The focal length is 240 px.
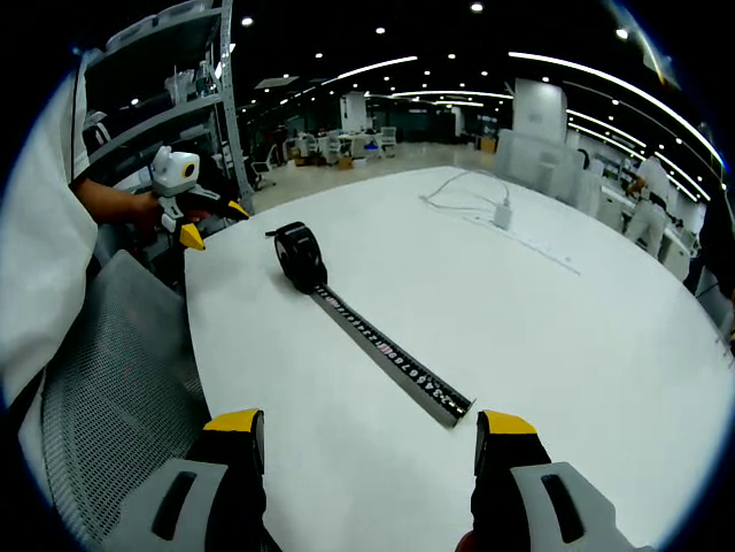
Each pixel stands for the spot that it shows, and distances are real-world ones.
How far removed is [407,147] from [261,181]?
10.125ft

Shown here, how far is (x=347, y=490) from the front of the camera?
5.56 inches

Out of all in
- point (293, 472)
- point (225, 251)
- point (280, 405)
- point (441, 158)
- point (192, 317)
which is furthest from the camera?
point (441, 158)

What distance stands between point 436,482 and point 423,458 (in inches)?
0.98

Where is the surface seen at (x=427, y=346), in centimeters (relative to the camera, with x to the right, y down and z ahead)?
(6.0, 5.7, 24.7)

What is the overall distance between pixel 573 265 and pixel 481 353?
13.02 inches

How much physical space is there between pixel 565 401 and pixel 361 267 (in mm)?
323

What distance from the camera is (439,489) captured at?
0.451 feet

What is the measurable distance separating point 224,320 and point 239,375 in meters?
0.099

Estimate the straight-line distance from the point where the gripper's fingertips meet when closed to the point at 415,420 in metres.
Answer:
0.085

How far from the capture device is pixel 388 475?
150mm

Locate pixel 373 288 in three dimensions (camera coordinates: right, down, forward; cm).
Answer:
(0.5, -0.6, 32.3)

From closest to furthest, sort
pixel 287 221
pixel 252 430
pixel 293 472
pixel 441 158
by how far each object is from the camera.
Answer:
pixel 252 430 → pixel 293 472 → pixel 287 221 → pixel 441 158

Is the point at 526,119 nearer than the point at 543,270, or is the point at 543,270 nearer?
the point at 543,270

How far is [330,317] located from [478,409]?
7.51 inches

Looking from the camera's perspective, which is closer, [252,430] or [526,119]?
[252,430]

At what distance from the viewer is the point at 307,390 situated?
212 millimetres

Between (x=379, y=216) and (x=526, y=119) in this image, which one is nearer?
(x=379, y=216)

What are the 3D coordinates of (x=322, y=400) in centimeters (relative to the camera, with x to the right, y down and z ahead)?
(-4.4, 9.9, 20.4)

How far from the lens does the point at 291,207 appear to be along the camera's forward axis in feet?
1.969

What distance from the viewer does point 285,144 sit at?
443.5 centimetres

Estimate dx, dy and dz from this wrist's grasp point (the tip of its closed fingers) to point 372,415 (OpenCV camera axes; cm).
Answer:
(-0.2, 4.5, 6.7)

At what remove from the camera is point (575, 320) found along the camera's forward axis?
0.254 meters

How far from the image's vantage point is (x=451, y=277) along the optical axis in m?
0.333

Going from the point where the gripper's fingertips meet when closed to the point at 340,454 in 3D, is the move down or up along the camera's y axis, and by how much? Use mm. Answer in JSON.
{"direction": "down", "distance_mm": 70}

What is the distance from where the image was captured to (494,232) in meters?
0.442

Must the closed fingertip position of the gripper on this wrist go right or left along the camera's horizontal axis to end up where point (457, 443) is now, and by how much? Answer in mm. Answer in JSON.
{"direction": "right", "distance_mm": 69}
